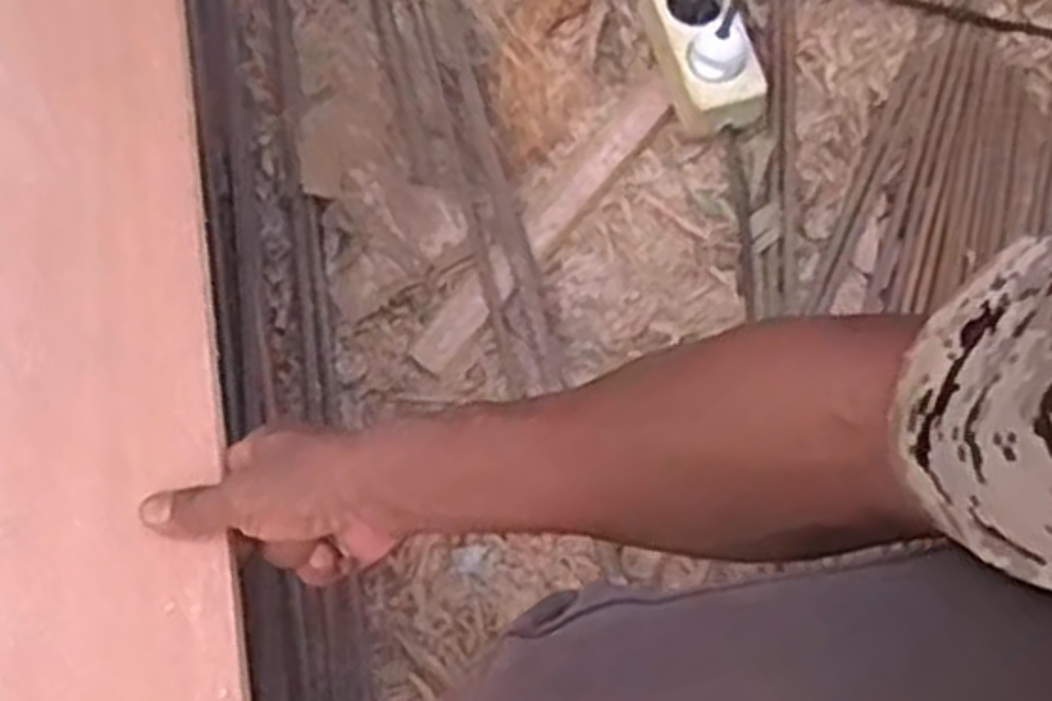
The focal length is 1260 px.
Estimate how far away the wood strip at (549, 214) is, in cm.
83.5
